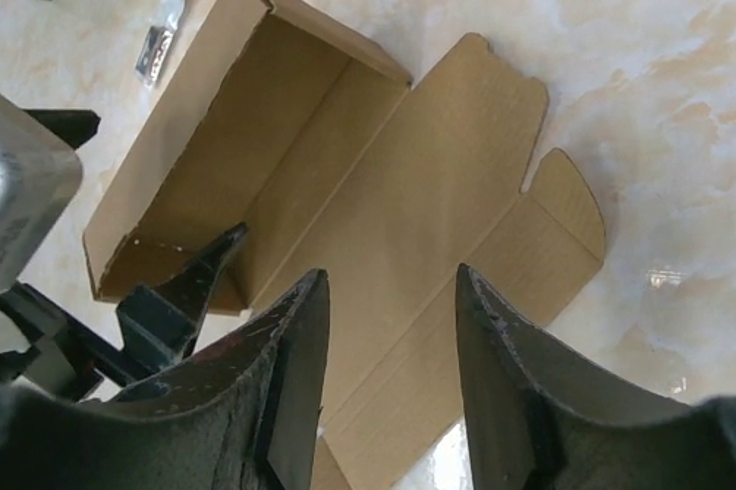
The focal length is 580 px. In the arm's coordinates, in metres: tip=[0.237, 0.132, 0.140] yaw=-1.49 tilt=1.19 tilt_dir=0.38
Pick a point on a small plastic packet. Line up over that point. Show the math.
Small plastic packet: pixel (164, 25)
Spot straight below the gripper: (570, 299)
Gap right in the image ≈ -0.326 m
Gap up in the image ≈ 0.230 m
Image right, in the arm's axes = (cos(yaw), sin(yaw)) = (cos(-1.49), sin(-1.49)) = (0.081, -0.997)
Image up, in the arm's axes = (-sin(yaw), cos(yaw)) = (0.997, 0.081)
Move = gap right × image right + gap up × image up = -0.326 × (0.081, -0.997) + 0.230 × (0.997, 0.081) = (0.203, 0.344) m
New position = tip + move = (0.237, 0.132) + (0.203, 0.344) = (0.440, 0.476) m
Length of the move = √(0.203² + 0.344²) = 0.399 m
Already lined up (within 0.02 m)? 0.399 ≥ 0.02, so no
